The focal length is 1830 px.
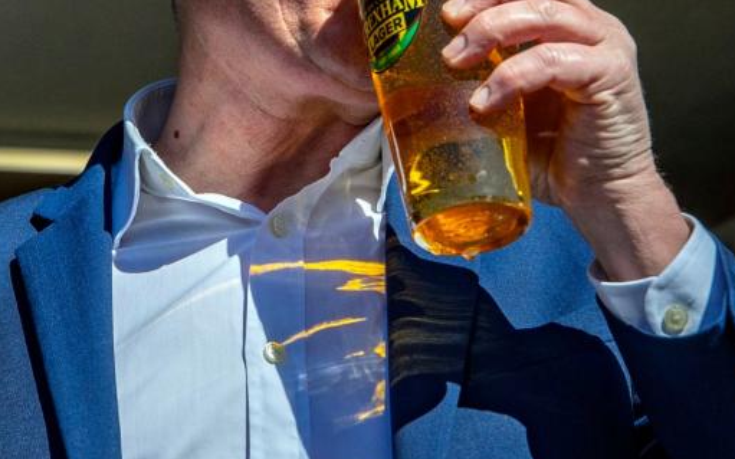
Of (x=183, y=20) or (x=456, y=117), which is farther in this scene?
(x=183, y=20)

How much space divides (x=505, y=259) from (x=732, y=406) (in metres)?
0.22

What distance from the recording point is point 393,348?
1.19 meters

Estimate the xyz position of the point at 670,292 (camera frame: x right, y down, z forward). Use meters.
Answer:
(0.18, 0.04, 1.08)

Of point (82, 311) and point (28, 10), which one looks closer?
point (82, 311)

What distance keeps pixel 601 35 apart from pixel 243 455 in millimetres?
358

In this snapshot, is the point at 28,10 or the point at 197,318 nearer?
the point at 197,318

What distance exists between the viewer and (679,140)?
6943mm

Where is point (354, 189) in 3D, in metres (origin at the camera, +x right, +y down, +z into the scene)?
(-0.01, -0.03, 1.34)

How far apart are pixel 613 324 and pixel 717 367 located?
69mm

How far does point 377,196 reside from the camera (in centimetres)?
134

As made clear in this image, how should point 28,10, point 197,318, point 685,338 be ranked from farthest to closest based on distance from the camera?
1. point 28,10
2. point 197,318
3. point 685,338

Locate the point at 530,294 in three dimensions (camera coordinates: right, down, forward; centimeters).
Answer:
(11, 4, 121)

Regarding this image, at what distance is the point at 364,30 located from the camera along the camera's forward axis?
1.20 m

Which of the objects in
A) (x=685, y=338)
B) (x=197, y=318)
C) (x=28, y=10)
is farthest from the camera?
(x=28, y=10)

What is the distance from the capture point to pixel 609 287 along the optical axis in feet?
3.59

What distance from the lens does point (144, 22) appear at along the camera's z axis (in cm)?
565

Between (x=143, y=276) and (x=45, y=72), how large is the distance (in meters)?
4.83

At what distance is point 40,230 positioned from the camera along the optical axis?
131cm

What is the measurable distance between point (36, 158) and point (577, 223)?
559cm

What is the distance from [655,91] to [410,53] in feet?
17.7

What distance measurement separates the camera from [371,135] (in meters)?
1.35

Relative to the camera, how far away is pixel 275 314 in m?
1.28
